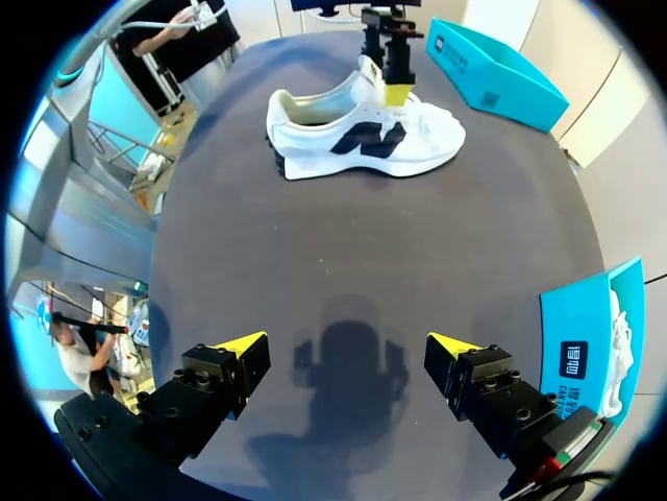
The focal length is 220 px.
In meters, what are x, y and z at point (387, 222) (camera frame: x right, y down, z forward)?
(0.051, -0.044, 0.278)

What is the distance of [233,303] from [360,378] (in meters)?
0.183

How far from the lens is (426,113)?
241mm

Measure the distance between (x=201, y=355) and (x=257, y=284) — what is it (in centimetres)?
20.2

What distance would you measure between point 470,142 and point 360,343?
386 millimetres

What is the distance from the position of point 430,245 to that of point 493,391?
0.766ft

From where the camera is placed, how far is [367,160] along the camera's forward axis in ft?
0.892

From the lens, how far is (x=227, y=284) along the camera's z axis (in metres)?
0.261

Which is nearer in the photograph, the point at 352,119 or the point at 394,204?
the point at 352,119

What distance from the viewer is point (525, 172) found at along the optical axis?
304mm

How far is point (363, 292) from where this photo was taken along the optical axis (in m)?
0.256

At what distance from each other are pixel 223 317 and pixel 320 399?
161 mm

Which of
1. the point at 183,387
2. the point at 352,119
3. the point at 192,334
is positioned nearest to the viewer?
the point at 183,387

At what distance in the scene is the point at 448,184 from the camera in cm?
29.4

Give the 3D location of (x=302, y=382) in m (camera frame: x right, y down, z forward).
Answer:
(-0.054, 0.150, 0.228)

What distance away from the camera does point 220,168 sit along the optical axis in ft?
1.026

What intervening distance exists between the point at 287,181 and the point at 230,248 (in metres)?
0.126

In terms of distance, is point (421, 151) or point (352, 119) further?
point (421, 151)

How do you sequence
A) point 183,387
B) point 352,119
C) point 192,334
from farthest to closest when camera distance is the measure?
point 192,334, point 352,119, point 183,387

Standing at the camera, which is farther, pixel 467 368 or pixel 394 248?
pixel 394 248

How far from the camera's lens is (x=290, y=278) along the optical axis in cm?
26.2

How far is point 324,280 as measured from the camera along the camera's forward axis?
0.261 metres

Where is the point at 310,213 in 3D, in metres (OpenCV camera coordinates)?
(-0.050, -0.058, 0.284)
